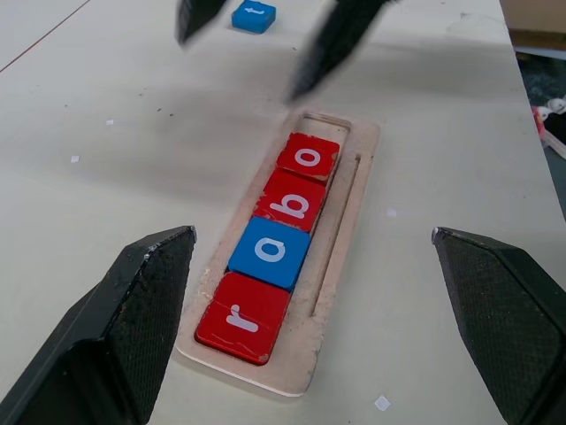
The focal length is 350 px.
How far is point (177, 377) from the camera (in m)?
0.14
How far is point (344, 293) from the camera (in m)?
0.16
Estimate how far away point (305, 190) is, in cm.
19.0
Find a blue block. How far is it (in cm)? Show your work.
Pixel: (270, 252)
Opposite edges: (239, 241), (302, 263)
Apparent size = √((302 − 239)² + (263 − 241)²) = 67 px
True size ≈ 3.2 cm
Distance from the camera = focal length × true size ÷ apparent size = 350 × 3.2 ÷ 67 = 16.7 cm
